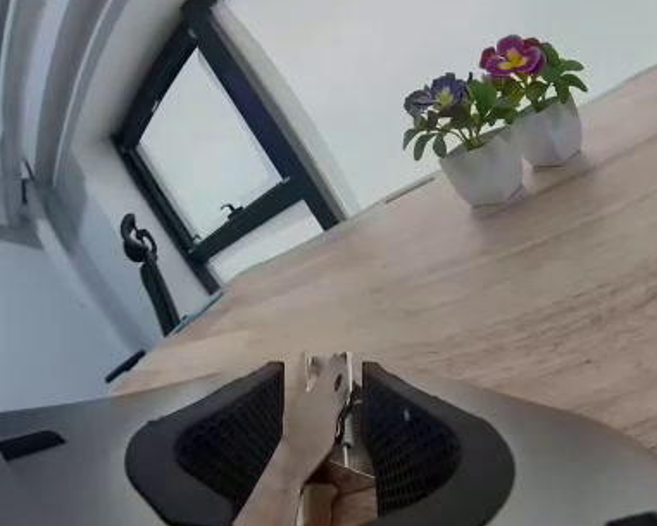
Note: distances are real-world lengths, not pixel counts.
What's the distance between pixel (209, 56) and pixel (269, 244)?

approx. 852 millimetres

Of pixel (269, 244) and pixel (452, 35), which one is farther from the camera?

pixel (269, 244)

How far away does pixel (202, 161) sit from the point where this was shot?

approx. 1098 millimetres

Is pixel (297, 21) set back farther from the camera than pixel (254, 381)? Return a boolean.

true

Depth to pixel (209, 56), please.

approx. 750 millimetres

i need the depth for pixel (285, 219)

approx. 1112 millimetres

